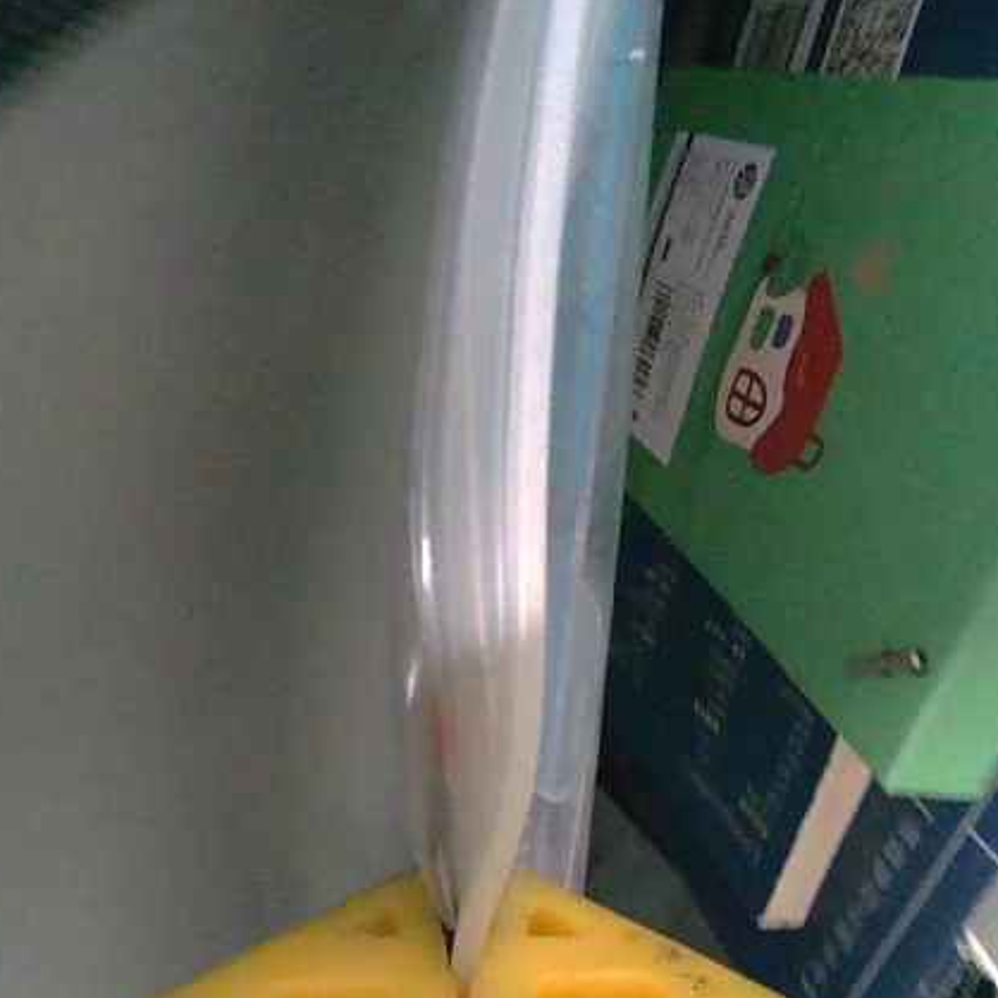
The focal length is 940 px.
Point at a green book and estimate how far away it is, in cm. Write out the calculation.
Position in the image: (929, 361)
Endpoints: (911, 792), (940, 81)
Apparent size = sqrt((940 - 911)^2 + (792 - 81)^2) = 712 px
Physical size: about 10.3 cm
Distance from the camera = focal length * physical size / apparent size = 940 * 10.3 / 712 = 13.6 cm
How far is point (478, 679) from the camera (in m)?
0.077
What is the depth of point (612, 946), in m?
0.075
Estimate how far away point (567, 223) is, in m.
0.076
